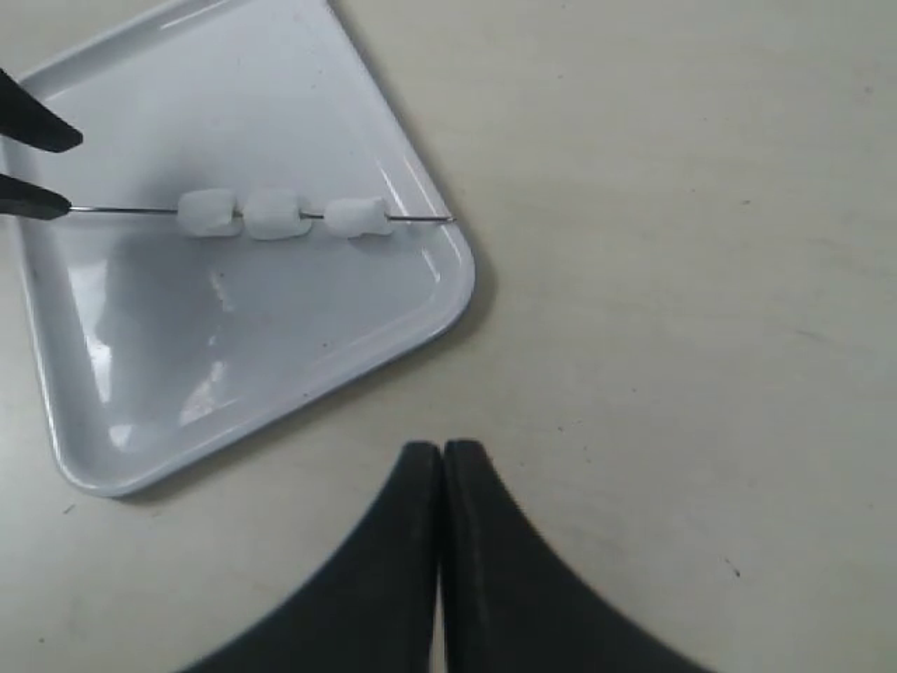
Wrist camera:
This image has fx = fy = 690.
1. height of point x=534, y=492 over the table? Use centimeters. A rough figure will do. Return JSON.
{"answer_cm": 0}
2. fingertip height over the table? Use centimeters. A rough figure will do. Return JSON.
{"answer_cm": 15}
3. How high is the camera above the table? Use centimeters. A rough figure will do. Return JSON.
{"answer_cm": 27}
